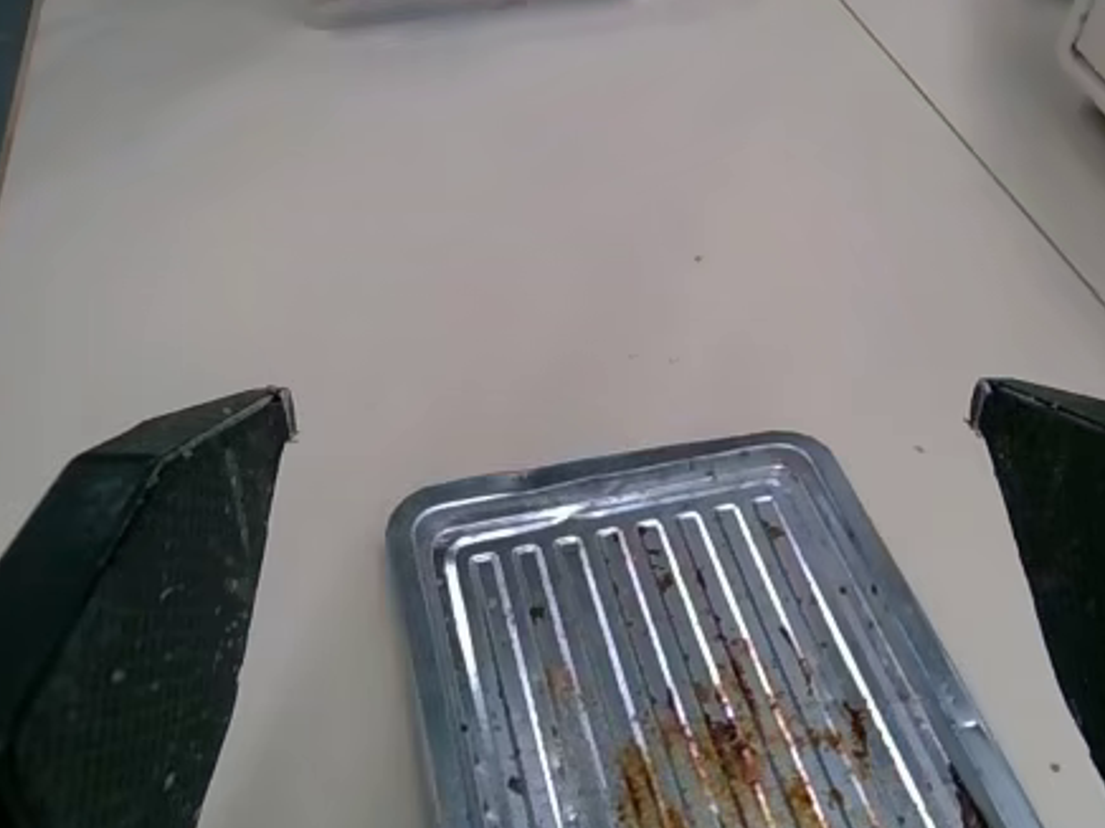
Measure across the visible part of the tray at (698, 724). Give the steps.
True span ≈ 13.6 cm
Opposite edges: (432, 769), (960, 681)
Span in pixels = √((960 - 432)² + (769 - 681)²) = 535 px
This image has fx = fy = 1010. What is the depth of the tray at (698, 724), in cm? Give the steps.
Distance = focal length · true span / span in pixels = 1010 · 13.6 / 535 = 25.7 cm
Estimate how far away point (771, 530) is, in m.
0.293
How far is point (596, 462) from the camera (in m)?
0.297
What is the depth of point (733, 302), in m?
0.367
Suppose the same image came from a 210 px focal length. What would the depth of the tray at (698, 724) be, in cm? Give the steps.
Distance = focal length · true span / span in pixels = 210 · 13.6 / 535 = 5.3 cm
